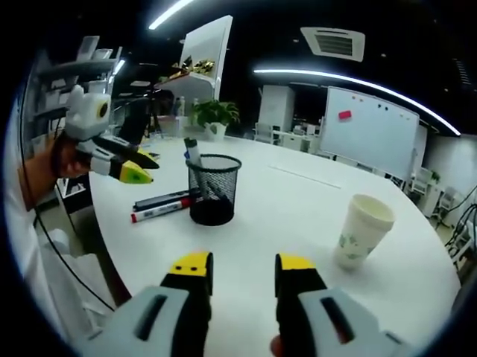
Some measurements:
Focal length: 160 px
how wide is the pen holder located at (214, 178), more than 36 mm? yes
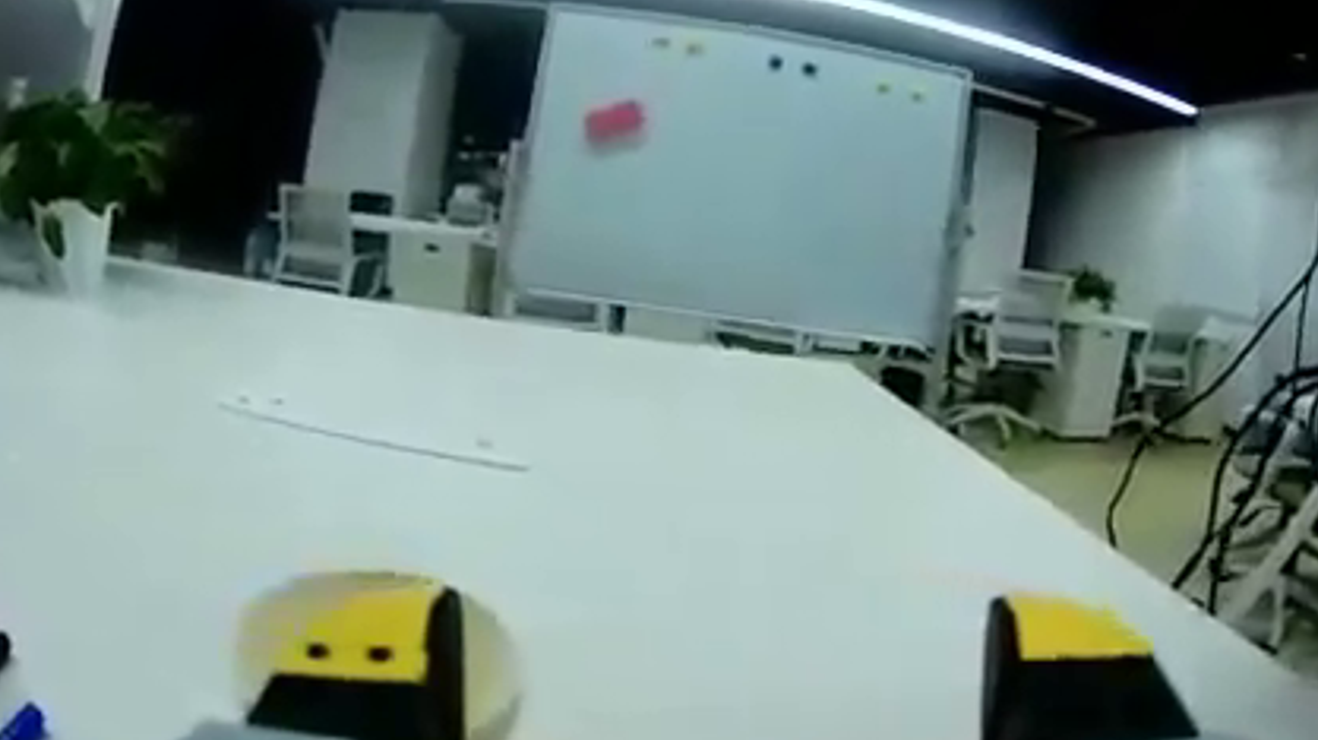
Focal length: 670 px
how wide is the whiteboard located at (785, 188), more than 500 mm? yes
